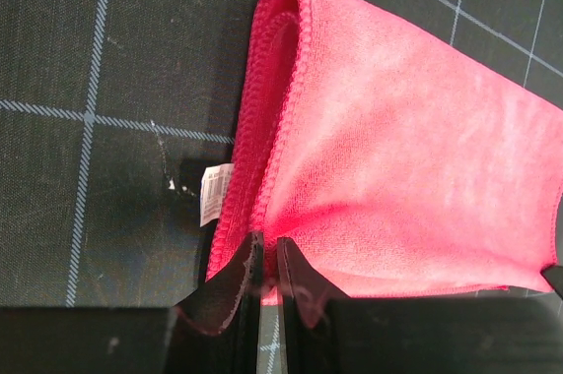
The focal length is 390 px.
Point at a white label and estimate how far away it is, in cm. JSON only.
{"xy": [216, 178], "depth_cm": 16.6}
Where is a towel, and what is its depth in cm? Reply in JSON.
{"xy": [409, 166], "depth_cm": 22.2}
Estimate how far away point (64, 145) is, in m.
0.139
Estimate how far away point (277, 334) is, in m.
0.214
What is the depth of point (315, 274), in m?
0.102
